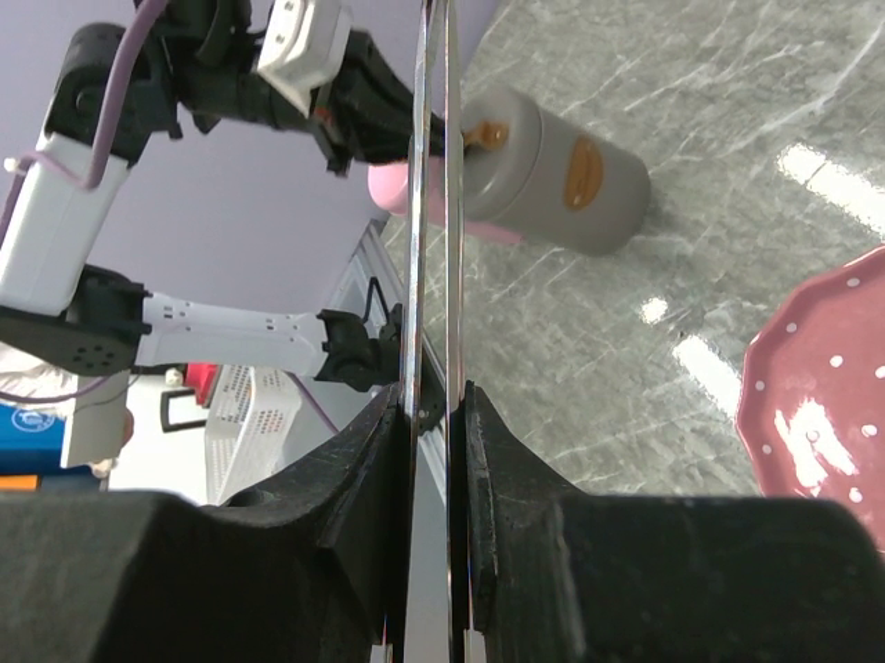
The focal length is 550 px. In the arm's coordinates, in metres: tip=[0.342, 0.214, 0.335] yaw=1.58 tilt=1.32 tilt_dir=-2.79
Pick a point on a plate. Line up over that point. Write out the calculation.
Plate: at (809, 420)
Going straight down, the gripper lands at: (853, 441)
Gap right in the picture ≈ -0.022 m
Gap up in the picture ≈ 0.015 m
Picture right, in the arm's axes = (cos(yaw), sin(yaw)) = (cos(1.58), sin(1.58)) = (-0.009, 1.000)
Picture up, in the arm's axes = (-sin(yaw), cos(yaw)) = (-1.000, -0.009)
Move = gap right · picture right + gap up · picture up = -0.022 · (-0.009, 1.000) + 0.015 · (-1.000, -0.009) = (-0.015, -0.022) m
Target = tip + move = (0.342, 0.214) + (-0.015, -0.022) = (0.327, 0.192) m
Length of the move = √((-0.015)² + (-0.022)²) = 0.027 m
Already lined up (within 0.02 m)? 0.027 ≥ 0.02, so no
